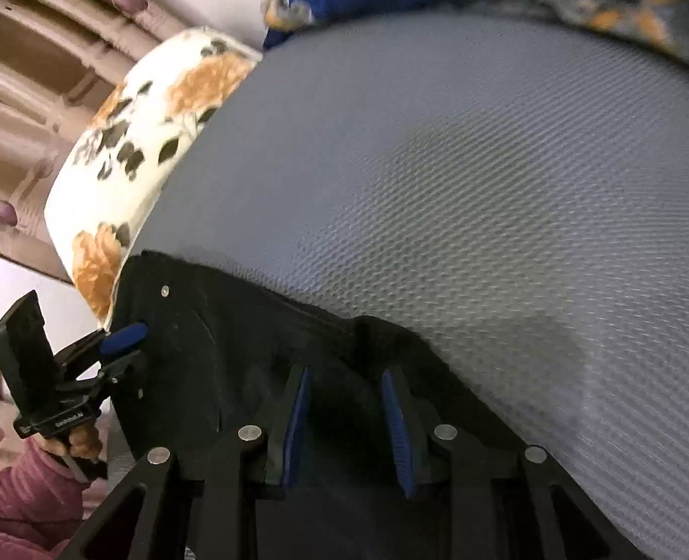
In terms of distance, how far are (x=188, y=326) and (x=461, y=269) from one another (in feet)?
0.657

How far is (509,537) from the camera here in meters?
0.047

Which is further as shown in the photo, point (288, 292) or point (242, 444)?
point (288, 292)

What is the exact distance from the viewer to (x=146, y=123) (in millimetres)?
453

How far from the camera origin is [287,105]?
0.951ft

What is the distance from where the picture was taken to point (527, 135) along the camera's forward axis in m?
0.138

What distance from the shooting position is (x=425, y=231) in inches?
6.15

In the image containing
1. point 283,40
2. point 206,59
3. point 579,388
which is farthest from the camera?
point 206,59

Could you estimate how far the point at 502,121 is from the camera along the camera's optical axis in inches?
5.89

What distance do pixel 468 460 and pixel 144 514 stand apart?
0.079 metres

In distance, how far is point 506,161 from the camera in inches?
5.59

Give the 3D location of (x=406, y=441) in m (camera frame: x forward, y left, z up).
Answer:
(0.075, -0.017, -0.044)

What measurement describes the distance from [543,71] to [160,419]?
1.310 ft

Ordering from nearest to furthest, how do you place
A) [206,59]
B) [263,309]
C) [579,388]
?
1. [579,388]
2. [263,309]
3. [206,59]

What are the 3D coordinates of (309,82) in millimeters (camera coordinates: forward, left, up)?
(284, 37, 215)

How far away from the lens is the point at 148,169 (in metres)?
0.447

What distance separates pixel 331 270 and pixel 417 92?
5.81 inches

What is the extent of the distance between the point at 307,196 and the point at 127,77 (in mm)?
683

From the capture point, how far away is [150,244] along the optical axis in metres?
0.397

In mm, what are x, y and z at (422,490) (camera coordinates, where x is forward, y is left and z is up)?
(60, -19, -50)

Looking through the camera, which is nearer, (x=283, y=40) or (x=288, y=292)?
(x=288, y=292)

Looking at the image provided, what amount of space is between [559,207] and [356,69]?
0.747 ft

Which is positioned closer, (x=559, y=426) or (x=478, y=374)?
(x=559, y=426)
